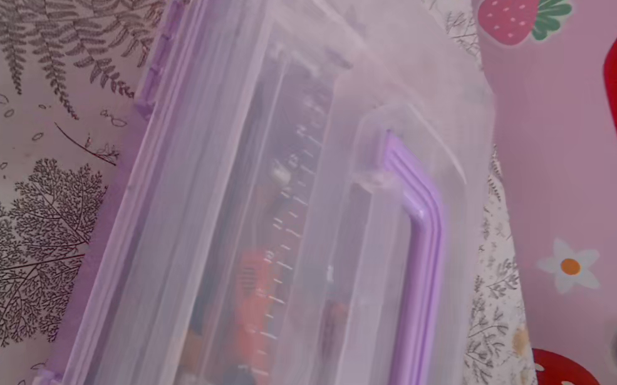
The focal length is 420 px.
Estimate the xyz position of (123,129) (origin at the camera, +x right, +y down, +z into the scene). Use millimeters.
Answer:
(-105, -33, 224)

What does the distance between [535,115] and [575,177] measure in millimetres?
80

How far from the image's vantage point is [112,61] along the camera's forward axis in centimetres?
22.6

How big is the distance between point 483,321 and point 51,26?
459mm

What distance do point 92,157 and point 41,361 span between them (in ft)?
0.331

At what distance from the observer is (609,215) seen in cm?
53.3

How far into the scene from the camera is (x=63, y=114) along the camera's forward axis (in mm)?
203

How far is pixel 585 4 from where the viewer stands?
525 millimetres

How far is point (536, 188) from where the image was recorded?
576 mm

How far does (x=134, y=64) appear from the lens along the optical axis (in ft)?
0.772

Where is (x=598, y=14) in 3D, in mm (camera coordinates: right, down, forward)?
(286, -166, 519)

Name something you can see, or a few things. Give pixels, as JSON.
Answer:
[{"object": "lilac handle", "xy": [416, 299]}]

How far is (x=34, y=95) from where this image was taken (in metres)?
0.194

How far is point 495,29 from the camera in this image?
583 millimetres

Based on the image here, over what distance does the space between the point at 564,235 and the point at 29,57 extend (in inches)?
22.87
